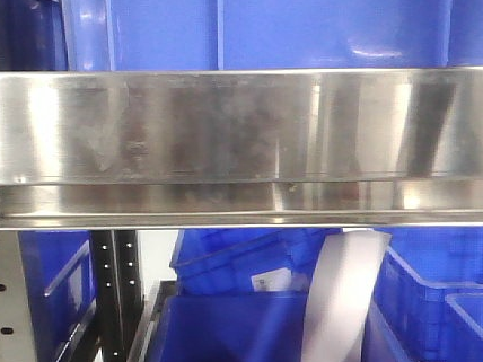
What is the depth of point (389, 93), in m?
0.340
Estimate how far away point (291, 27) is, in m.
0.343
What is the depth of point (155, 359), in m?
0.782
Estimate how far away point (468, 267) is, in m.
1.422
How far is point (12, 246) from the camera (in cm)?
52.1
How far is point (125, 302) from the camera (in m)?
1.336
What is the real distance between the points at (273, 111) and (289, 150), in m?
0.026
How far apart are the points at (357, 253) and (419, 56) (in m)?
0.611
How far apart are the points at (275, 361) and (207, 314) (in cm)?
14.9
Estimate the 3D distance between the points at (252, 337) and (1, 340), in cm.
50.2
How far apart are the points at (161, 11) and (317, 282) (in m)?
0.679
